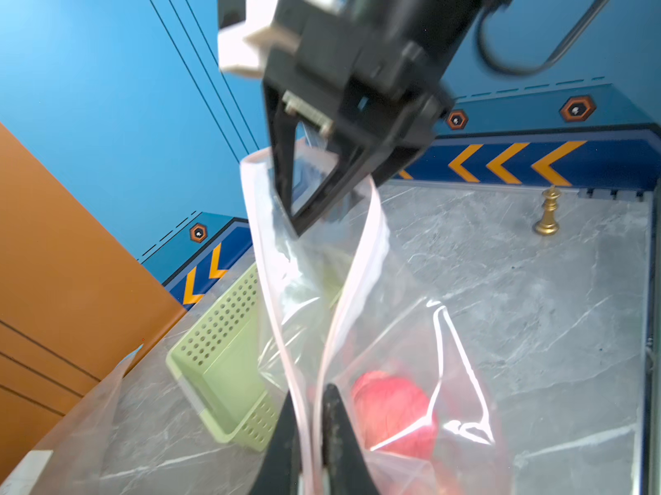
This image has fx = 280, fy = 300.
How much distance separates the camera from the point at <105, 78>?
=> Roughly 47.4 centimetres
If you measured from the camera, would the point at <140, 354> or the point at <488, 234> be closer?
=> The point at <488, 234>
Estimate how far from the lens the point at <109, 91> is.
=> Roughly 48.3 centimetres
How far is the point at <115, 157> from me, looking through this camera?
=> Roughly 50.7 centimetres
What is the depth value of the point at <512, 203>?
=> Roughly 54.7 centimetres
